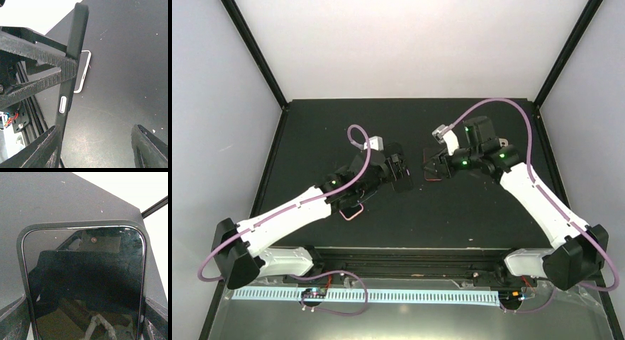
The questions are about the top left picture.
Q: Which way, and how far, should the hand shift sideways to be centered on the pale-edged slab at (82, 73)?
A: left by 4.3 cm
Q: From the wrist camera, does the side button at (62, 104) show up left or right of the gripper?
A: left
